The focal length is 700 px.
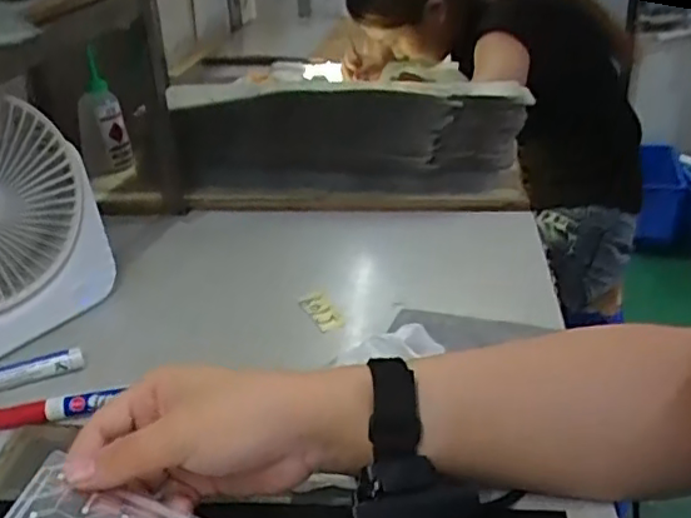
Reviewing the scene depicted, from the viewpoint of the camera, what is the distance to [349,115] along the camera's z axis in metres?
0.81

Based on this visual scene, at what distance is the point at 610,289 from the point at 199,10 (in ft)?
3.37

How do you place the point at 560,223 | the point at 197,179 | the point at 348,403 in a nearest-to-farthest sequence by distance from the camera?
the point at 348,403 → the point at 197,179 → the point at 560,223

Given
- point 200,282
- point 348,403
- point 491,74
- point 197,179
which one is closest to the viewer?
point 348,403

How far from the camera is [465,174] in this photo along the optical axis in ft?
2.63

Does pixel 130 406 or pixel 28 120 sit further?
pixel 28 120

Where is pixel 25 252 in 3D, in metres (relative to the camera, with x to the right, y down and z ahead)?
(-0.251, -0.005, 0.548)

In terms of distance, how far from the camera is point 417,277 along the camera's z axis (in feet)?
2.49

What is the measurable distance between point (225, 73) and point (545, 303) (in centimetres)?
109.4

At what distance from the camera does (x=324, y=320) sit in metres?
0.58

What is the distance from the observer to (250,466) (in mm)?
365

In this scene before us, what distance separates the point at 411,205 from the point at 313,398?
443mm

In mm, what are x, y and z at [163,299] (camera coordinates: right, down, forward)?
(-189, 42, 727)

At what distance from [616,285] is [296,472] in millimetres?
1119

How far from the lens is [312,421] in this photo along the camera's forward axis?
1.203ft

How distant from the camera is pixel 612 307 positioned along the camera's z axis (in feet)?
4.49

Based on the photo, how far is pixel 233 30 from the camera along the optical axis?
1.75m

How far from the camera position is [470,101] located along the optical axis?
780mm

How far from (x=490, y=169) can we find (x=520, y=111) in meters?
0.09

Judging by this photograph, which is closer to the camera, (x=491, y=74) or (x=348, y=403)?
(x=348, y=403)

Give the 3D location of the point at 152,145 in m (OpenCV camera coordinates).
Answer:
(-0.216, -0.127, 0.782)

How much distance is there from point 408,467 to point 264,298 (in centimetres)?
40.6
